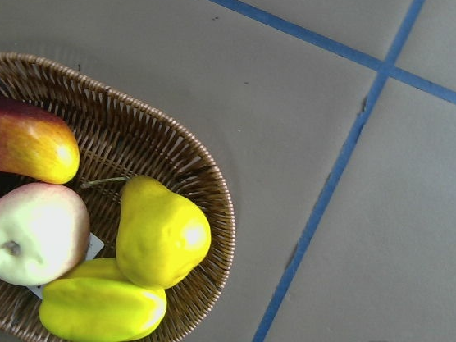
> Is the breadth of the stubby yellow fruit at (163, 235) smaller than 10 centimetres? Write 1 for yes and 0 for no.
1
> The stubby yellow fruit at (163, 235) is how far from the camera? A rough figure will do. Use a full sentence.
The stubby yellow fruit at (163, 235) lies at roughly 28 centimetres from the camera.
